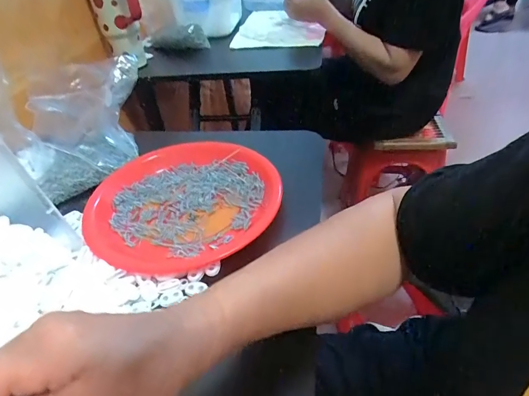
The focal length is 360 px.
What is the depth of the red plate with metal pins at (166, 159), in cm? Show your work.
Endpoints: (83, 238), (279, 173)
Physical size ≈ 25.8 cm
Size in the image = √((279 - 83)² + (238 - 173)²) = 206 px
Depth = focal length × physical size / size in the image = 360 × 25.8 / 206 = 45.1 cm
